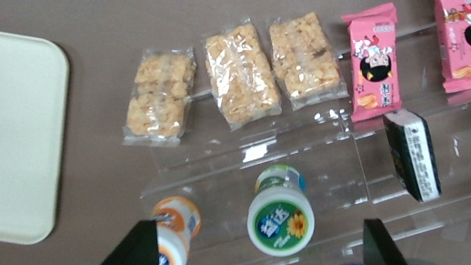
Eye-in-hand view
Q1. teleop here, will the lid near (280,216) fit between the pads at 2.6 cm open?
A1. Nope

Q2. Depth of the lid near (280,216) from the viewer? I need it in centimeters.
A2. 28.5 cm

